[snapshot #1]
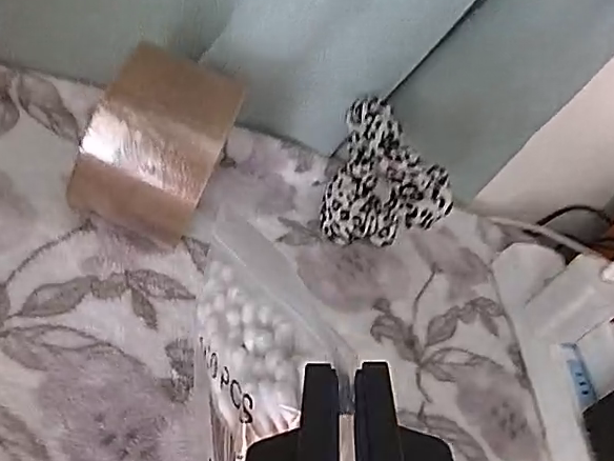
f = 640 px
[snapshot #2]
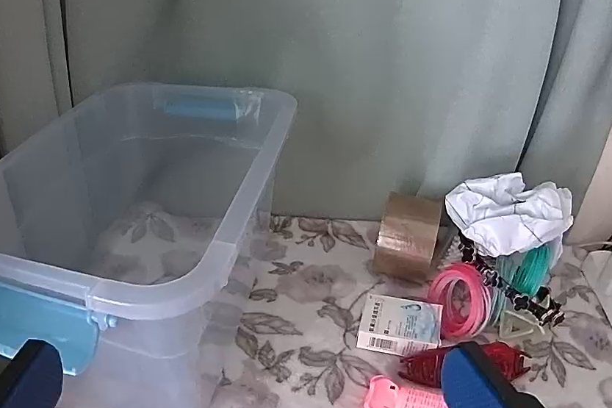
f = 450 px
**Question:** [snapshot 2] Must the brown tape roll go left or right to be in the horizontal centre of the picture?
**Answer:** left

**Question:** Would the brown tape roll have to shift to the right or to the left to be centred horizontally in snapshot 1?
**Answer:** right

